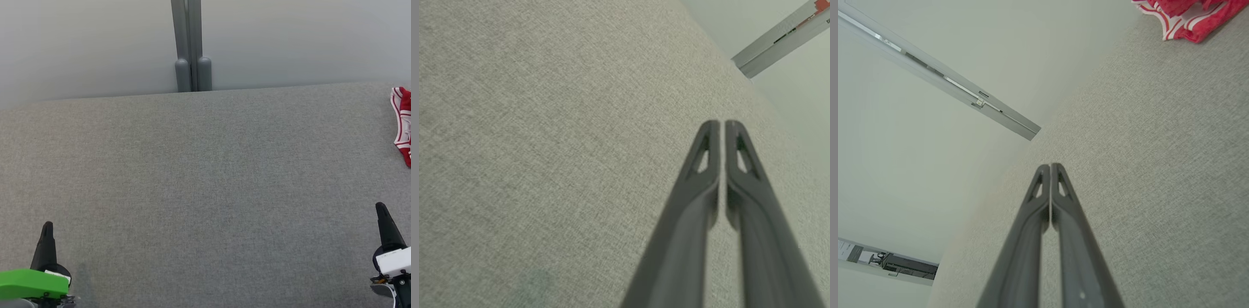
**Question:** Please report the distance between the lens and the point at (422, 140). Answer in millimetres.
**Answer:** 174

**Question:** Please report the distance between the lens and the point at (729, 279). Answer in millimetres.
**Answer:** 239

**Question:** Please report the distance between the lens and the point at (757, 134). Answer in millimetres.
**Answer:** 358

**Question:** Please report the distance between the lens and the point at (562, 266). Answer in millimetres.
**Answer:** 185

